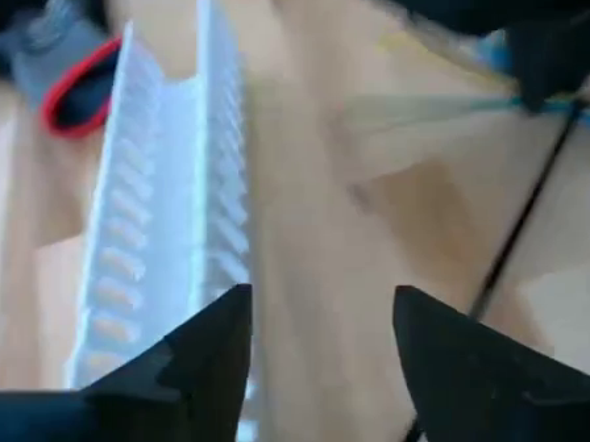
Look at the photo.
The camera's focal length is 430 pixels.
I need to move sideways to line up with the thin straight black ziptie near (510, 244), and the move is 3.6 in to the right.
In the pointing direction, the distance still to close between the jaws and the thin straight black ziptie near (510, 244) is 3.1 in.
